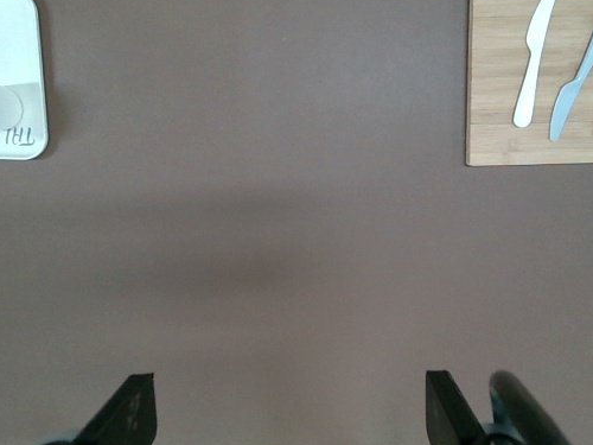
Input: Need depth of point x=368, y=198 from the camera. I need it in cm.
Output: Somewhere near 62.5 cm.
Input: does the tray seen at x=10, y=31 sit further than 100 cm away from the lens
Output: No.
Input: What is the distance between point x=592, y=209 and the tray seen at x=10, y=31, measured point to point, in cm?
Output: Looks like 81.3 cm.
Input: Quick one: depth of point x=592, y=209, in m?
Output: About 0.609 m from the camera.
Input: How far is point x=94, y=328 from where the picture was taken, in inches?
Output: Depth: 27.1 in.
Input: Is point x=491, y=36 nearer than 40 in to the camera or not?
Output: Yes.
